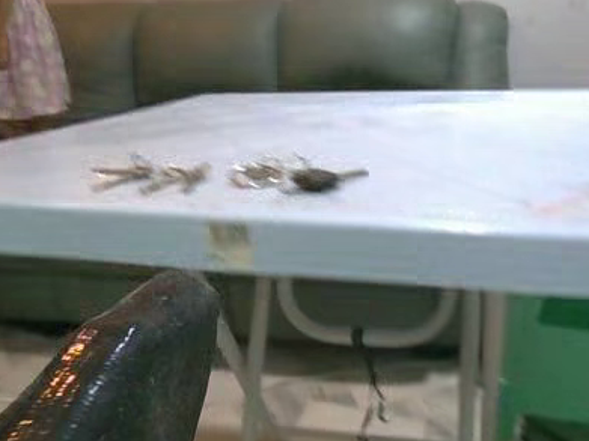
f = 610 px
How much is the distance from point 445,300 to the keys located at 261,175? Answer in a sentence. The Euclidean distance from point 445,300 to the keys located at 261,175 measures 0.450 m.
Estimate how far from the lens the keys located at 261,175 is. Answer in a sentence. The scene depth at the keys located at 261,175 is 0.533 m.
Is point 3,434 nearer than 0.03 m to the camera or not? No
